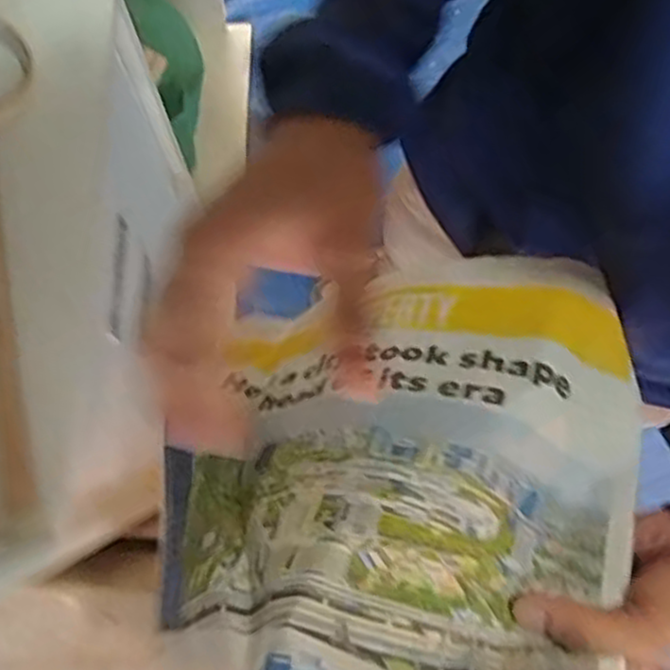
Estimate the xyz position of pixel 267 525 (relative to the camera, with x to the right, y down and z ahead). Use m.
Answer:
(-0.032, 0.089, 0.358)

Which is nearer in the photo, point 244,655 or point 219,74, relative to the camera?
point 244,655

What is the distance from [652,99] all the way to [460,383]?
0.159 metres

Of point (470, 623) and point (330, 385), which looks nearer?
point (470, 623)

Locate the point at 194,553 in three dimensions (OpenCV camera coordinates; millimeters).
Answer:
(-72, 110, 384)

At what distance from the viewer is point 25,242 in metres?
0.595

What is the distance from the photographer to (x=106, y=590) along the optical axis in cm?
70.8

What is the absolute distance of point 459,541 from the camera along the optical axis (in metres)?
0.345

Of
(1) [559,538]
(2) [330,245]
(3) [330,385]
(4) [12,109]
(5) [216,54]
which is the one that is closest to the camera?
(2) [330,245]

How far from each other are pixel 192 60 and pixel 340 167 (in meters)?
1.105

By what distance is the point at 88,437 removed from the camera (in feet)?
2.078

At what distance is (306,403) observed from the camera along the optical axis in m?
0.421

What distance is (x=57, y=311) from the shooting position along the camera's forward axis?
623 millimetres

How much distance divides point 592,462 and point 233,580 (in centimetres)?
18.8

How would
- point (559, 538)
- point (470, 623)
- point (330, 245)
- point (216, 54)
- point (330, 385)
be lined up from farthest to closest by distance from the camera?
point (216, 54)
point (330, 385)
point (559, 538)
point (470, 623)
point (330, 245)

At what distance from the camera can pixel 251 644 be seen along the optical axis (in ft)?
1.063

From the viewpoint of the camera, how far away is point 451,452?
36.4cm

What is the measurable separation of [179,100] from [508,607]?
1158mm

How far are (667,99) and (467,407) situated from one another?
0.543 feet

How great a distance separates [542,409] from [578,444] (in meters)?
0.026

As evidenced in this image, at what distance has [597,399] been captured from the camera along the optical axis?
0.408 metres

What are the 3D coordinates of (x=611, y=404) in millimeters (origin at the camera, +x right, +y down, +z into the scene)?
(142, 35, 409)

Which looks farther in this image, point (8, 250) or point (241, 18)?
point (241, 18)
